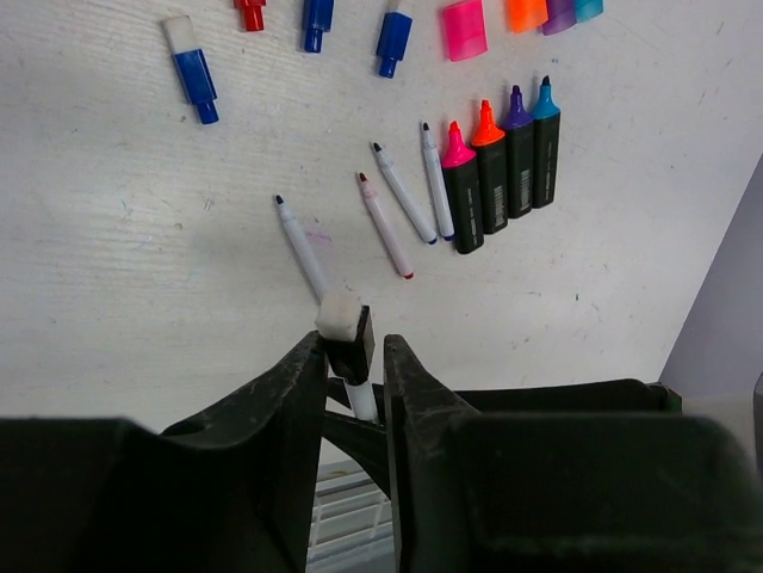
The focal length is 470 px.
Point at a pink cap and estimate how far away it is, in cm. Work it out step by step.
Location: (465, 23)
Edge pixels: (445, 32), (484, 27)
Size in the image = √((484 - 445)² + (32 - 27)²) = 39 px
Real size ≈ 2.4 cm
Distance = focal length · real size / size in the image = 470 · 2.4 / 39 = 28.9 cm
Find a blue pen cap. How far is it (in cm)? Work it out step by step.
Location: (396, 29)
Edge pixels: (378, 41), (406, 48)
Size in the image = √((406 - 378)² + (48 - 41)²) = 29 px
Real size ≈ 1.6 cm
Distance = focal length · real size / size in the image = 470 · 1.6 / 29 = 25.9 cm
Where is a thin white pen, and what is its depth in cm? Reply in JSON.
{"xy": [414, 211], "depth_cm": 32.3}
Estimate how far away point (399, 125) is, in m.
0.299
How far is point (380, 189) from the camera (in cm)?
31.0
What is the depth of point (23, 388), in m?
0.244
